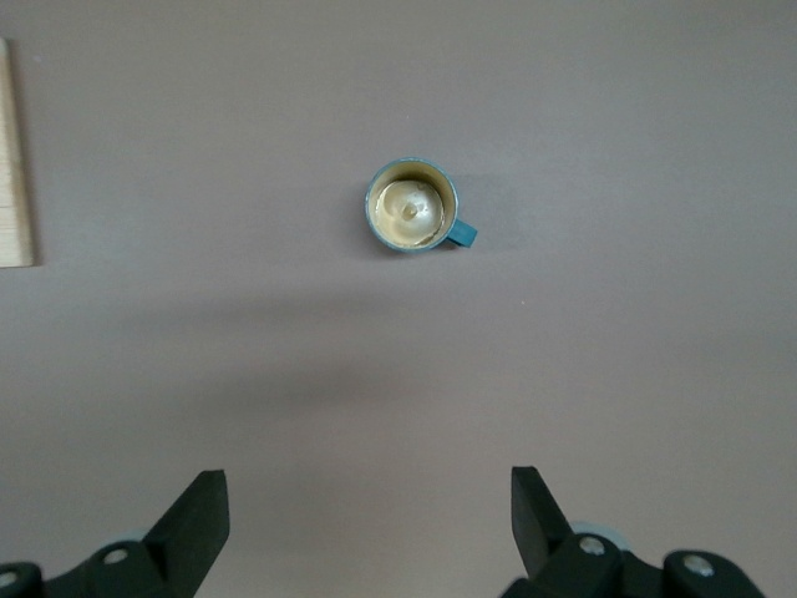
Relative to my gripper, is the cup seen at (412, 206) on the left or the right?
right
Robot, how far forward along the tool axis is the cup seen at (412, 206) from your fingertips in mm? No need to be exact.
370
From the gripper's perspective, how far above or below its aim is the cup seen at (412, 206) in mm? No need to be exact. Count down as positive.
-119
